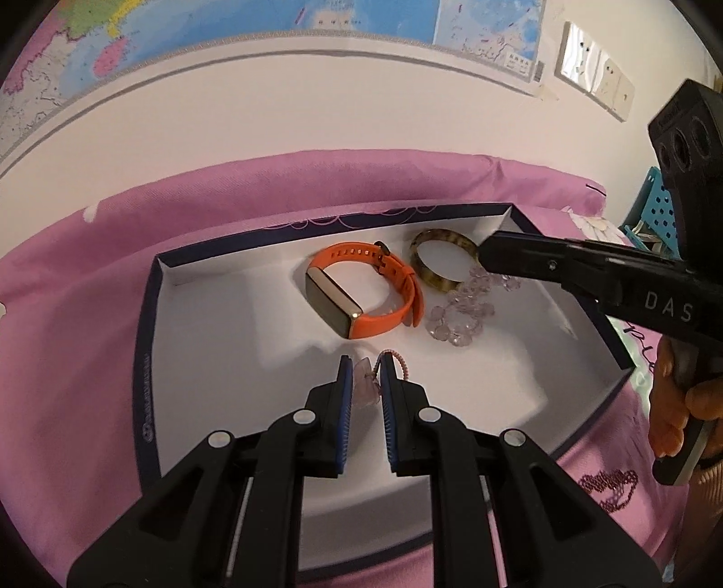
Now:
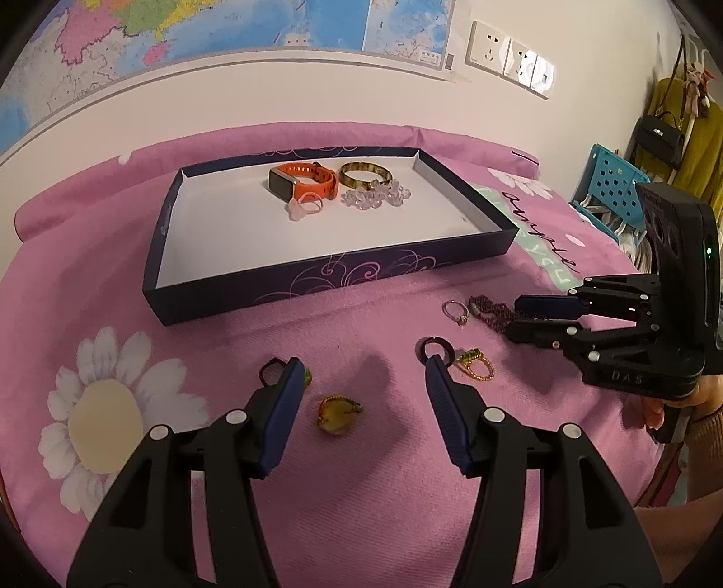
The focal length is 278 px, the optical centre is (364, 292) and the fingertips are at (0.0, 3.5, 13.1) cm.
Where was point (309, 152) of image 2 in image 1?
[365, 219]
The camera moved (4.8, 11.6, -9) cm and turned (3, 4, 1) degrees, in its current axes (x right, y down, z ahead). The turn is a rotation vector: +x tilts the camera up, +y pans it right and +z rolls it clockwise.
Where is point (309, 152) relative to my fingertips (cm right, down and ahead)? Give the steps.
Same point in image 1: (365, 219)
Lens distortion: too large to triangulate
Depth ≈ 28.0 cm
Right of the camera ≈ -6.1 cm
Down from the camera ≈ -15.6 cm
From the fingertips = (right, down, depth) − fingertips = (-6.1, -15.6, 28.0) − (0.0, 3.5, 13.1) = (-6.1, -19.1, 14.9) cm
Is that point where the fingertips would close? no
